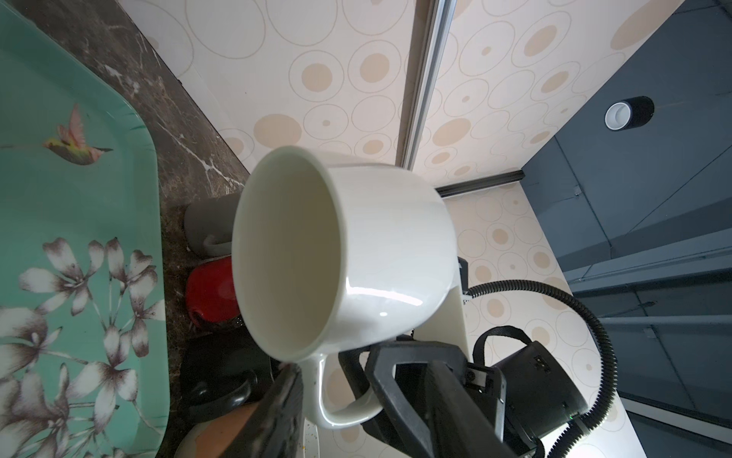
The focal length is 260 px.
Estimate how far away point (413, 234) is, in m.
0.11
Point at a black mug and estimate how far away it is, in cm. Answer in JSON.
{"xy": [230, 373], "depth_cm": 27.2}
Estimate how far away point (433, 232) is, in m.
0.12
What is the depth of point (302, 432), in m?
0.38
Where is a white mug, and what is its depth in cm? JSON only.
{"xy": [344, 242], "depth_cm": 8.3}
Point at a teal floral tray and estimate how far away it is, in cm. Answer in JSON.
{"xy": [85, 396], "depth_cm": 17.9}
